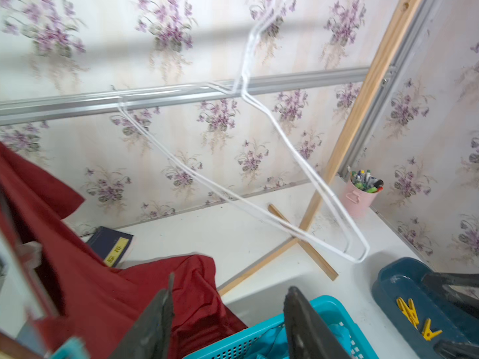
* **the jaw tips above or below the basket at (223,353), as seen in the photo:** above
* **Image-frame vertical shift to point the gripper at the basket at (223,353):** down
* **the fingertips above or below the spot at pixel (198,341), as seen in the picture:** above
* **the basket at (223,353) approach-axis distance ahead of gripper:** 6 in
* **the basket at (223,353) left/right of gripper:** left
